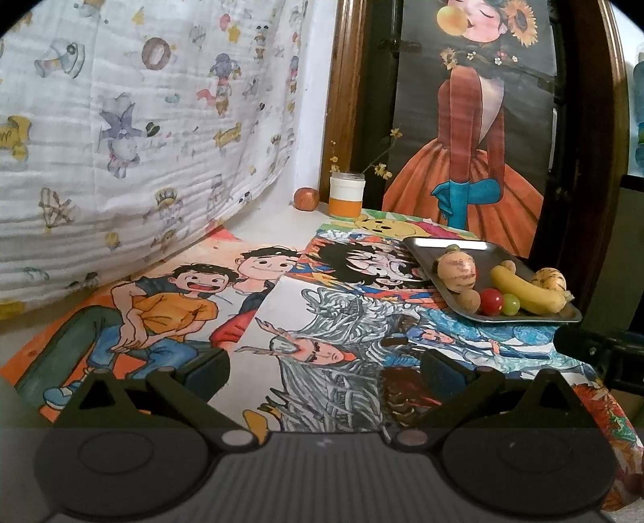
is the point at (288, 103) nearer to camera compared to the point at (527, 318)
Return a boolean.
False
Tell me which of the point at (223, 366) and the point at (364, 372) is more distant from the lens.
point at (364, 372)
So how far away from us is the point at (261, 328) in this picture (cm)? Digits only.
23.4
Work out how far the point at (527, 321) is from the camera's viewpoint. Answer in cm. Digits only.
26.6
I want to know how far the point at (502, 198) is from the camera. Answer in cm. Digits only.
88.5
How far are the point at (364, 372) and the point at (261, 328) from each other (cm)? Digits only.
9.0
